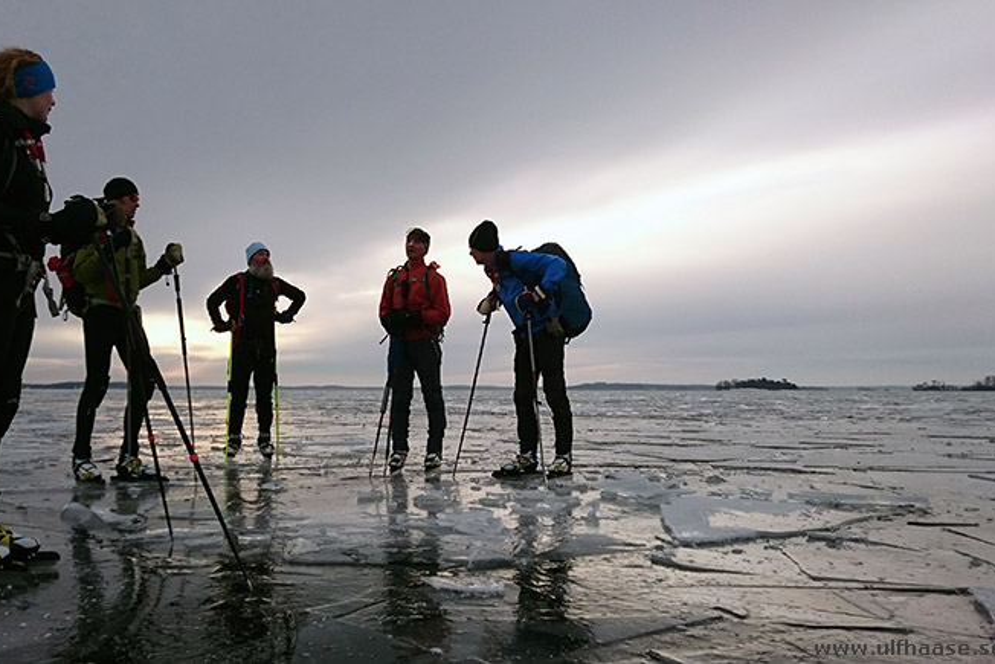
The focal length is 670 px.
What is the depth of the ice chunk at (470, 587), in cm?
246.3
